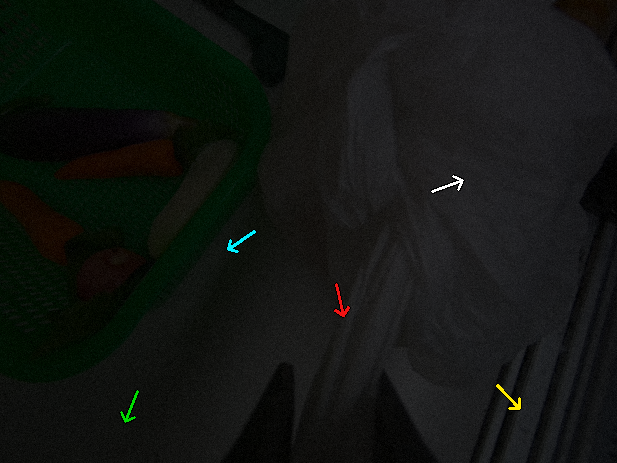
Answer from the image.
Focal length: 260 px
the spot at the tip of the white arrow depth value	8cm
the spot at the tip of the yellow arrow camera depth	23cm
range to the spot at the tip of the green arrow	27cm
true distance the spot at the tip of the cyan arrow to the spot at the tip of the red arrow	23cm
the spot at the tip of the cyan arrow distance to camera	29cm
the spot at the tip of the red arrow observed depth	8cm
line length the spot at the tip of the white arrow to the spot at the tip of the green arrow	35cm
